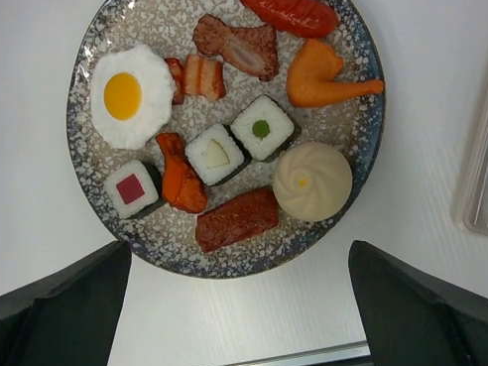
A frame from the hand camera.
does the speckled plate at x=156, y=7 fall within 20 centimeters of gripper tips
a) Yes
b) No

b)

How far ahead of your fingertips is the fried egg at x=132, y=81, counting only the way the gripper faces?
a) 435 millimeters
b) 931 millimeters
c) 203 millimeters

c)

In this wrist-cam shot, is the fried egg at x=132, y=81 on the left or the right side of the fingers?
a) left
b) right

a)

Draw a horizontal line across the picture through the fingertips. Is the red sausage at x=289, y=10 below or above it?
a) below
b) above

b)

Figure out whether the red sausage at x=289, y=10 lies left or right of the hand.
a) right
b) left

a)

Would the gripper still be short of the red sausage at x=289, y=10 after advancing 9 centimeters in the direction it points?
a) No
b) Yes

b)

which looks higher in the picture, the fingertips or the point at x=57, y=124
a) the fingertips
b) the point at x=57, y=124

b)

